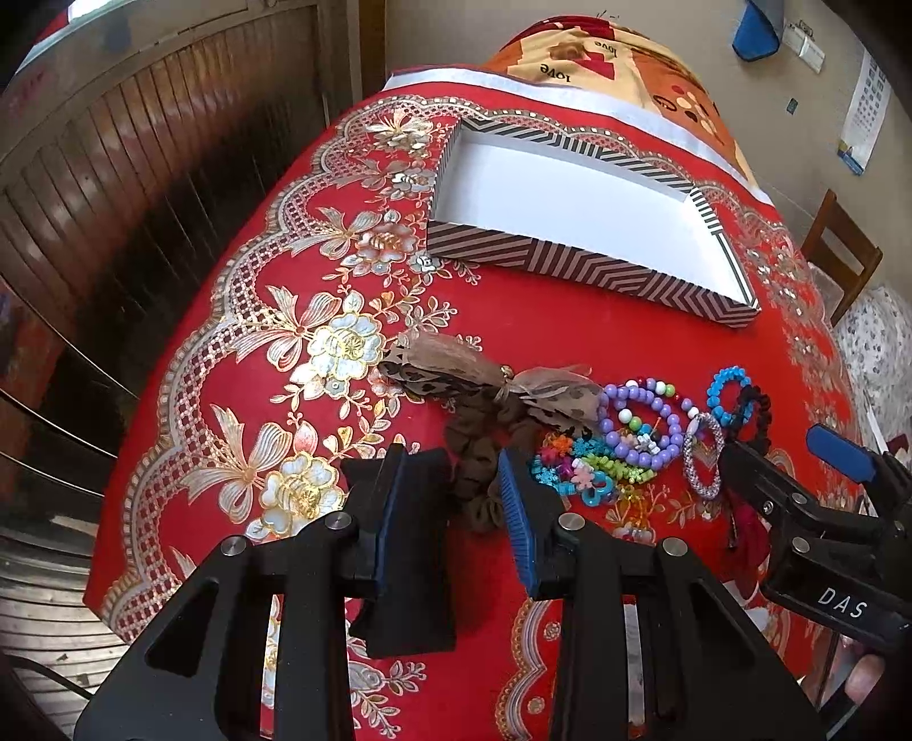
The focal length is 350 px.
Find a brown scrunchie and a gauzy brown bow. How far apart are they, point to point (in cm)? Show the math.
Brown scrunchie: at (467, 433), depth ~ 18.8 cm
Gauzy brown bow: at (432, 363), depth ~ 18.4 cm
Difference across the image ~ 4.2 cm
Depth difference = 18.8 - 18.4 = 0.4 cm
Straight-line distance = sqrt(difference across the image**2 + depth difference**2) = sqrt(4.2**2 + 0.4**2) = 4.2 cm
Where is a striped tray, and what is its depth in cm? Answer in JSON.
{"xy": [448, 240], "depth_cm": 24.8}
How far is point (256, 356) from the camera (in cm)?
21.8
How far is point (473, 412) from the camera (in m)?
0.190
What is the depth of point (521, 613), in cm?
15.9
